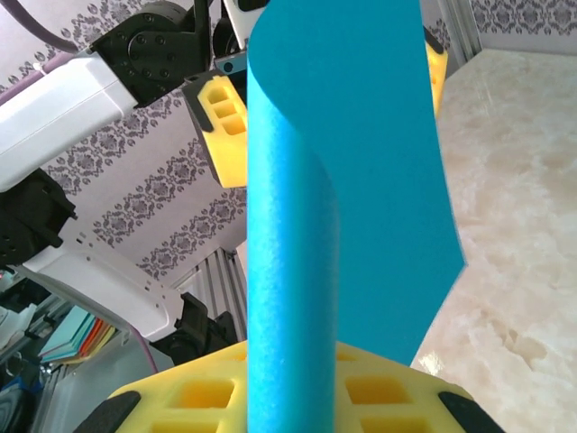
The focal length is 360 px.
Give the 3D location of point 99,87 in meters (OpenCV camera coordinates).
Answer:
(-0.153, -0.107, 0.283)

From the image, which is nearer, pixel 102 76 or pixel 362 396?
pixel 362 396

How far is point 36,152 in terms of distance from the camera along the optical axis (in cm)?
31.7

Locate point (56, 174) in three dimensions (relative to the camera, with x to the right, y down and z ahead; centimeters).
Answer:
(-44.2, -8.7, 66.7)

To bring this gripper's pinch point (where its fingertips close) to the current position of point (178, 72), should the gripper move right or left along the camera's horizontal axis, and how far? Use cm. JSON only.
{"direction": "left", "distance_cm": 8.5}

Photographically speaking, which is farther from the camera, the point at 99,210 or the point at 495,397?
the point at 99,210

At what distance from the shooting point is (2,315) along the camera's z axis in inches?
42.18

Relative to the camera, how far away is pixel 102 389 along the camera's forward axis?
731mm

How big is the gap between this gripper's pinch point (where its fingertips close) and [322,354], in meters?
0.044

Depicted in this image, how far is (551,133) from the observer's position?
1.702 feet

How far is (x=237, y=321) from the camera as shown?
639mm

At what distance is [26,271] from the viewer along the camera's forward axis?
17.49 inches

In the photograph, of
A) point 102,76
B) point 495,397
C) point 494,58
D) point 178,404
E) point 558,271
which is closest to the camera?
point 178,404

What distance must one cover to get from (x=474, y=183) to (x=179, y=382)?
569mm

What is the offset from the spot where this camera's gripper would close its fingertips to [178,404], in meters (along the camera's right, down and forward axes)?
(-0.021, -0.001, -0.028)

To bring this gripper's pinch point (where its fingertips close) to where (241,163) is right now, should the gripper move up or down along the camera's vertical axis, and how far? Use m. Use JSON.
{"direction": "up", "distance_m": 0.062}

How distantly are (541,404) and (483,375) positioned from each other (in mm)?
52

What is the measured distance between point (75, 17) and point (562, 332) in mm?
811

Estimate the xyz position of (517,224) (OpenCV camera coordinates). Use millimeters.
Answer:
(298, 5, 457)

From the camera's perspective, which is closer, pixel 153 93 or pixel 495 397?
pixel 153 93

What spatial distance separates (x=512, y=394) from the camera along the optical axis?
34.6 centimetres

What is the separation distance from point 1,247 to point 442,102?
75.8cm

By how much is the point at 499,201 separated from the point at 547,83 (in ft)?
0.864

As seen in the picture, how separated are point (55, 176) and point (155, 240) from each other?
0.754 ft

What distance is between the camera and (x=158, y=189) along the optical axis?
73.8 centimetres

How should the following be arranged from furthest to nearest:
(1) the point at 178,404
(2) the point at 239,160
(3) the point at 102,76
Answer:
1. (3) the point at 102,76
2. (2) the point at 239,160
3. (1) the point at 178,404

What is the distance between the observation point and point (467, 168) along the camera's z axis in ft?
1.863
